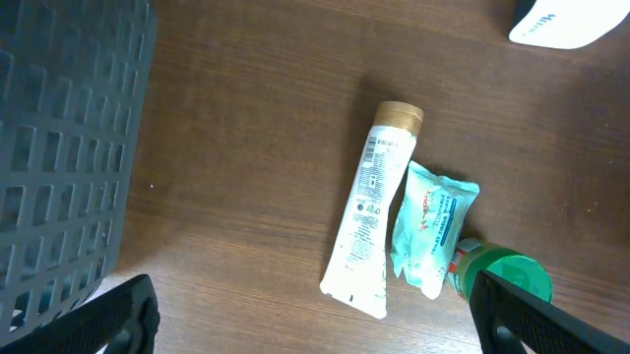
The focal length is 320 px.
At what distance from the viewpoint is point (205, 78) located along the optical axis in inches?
13.96

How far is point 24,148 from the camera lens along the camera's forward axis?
0.608 feet

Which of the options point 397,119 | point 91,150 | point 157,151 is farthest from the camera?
point 157,151

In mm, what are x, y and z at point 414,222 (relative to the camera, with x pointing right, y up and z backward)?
(101, -46, -326)

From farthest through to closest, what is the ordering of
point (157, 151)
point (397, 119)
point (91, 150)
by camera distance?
point (157, 151) > point (397, 119) > point (91, 150)

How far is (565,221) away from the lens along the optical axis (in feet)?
1.188

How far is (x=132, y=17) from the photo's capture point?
291 millimetres

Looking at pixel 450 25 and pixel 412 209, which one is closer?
pixel 412 209

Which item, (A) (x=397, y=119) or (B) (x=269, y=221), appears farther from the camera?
(B) (x=269, y=221)

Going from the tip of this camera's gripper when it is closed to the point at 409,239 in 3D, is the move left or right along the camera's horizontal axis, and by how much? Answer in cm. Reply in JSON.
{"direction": "right", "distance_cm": 9.6}

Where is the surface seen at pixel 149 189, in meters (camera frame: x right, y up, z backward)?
(-0.184, -0.013, -0.352)

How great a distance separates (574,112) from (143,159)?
0.492 m

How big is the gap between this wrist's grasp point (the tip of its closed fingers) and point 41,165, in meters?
0.208

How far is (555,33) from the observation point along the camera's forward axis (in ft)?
1.104

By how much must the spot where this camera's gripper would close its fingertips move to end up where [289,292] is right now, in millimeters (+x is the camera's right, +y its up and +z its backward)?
(-28, -94, -259)

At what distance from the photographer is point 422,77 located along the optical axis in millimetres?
360

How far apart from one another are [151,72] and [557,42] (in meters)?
0.452

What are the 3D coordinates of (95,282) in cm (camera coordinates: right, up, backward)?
(-21.3, -10.1, -30.6)

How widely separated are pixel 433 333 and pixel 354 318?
0.091 metres

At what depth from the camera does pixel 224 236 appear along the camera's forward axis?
13.91 inches

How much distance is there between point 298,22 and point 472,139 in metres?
0.237

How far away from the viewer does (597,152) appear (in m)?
0.364

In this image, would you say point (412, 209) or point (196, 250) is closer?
point (412, 209)

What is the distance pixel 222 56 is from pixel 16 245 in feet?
0.830

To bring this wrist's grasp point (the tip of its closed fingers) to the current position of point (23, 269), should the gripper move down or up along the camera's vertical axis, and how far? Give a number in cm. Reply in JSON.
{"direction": "down", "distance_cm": 2.5}

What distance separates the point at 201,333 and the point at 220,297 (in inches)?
1.80

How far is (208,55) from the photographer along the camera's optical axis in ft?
1.165
